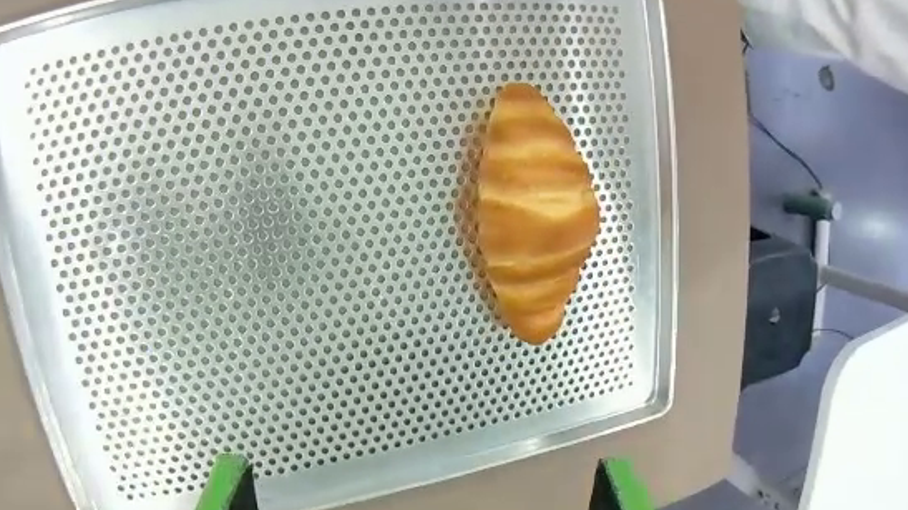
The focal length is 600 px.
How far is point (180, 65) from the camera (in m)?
0.278
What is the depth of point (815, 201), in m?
1.441
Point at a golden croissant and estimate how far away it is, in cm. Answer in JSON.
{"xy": [530, 211], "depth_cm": 30.0}
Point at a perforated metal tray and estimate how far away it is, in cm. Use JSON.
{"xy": [224, 223], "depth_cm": 30.5}
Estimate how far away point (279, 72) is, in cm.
29.3
